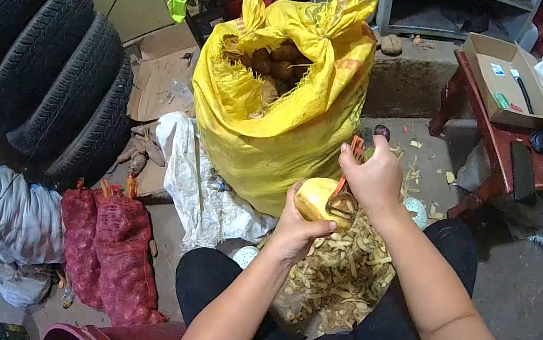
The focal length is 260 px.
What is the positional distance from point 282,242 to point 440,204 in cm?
75.2

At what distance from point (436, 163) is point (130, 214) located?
1.187 metres

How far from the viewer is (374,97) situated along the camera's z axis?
2.916ft

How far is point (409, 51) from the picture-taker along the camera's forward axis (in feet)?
2.281

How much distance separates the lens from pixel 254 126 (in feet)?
1.737

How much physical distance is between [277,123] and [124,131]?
0.835 meters

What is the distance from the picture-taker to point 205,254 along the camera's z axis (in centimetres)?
46.6

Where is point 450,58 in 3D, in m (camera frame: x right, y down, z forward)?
(0.577, -0.384, 0.657)

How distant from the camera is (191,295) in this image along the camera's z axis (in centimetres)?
41.2

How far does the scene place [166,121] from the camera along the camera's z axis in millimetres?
787

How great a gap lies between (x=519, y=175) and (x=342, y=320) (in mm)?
675

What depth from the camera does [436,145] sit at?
0.887 meters

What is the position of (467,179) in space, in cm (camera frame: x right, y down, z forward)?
(71.5, 2.8, 76.2)

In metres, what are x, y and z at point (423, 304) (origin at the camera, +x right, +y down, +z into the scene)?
(0.195, 0.176, 0.265)

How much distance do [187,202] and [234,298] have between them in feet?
1.490

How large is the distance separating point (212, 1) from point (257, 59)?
0.880ft

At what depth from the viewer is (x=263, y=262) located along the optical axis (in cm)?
34.6

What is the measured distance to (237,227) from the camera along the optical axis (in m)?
0.810
